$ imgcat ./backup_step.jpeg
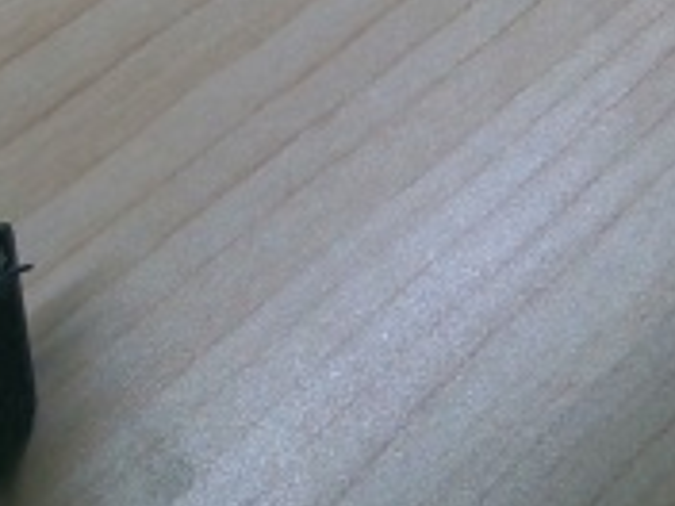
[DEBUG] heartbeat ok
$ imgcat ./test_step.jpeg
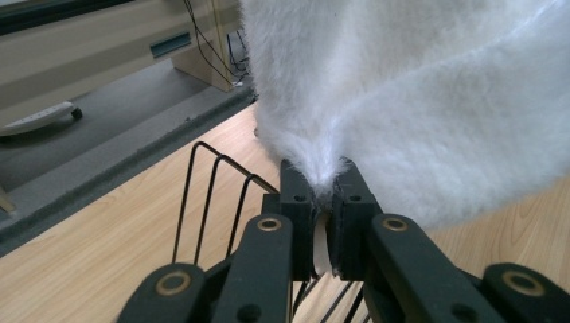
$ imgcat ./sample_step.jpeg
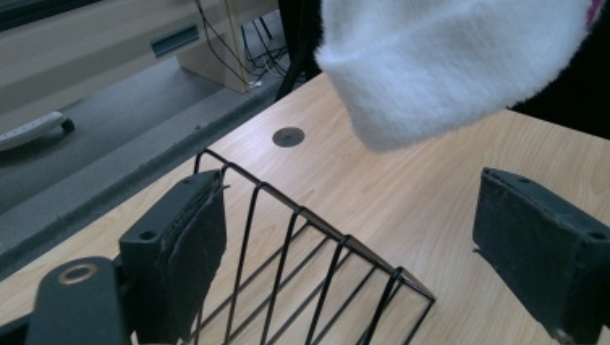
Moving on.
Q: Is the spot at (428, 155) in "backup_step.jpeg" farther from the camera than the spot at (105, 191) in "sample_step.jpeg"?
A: No
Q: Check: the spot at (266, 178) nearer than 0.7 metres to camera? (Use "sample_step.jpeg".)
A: Yes
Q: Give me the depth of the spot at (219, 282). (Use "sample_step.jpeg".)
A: 0.366 metres
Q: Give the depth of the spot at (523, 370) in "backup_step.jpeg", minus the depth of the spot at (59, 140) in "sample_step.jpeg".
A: -1.509 metres
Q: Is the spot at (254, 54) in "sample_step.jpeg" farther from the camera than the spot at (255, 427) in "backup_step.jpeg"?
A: Yes
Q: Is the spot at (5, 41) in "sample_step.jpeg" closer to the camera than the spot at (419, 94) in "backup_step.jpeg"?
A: No
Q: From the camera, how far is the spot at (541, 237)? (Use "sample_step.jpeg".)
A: 0.074 metres
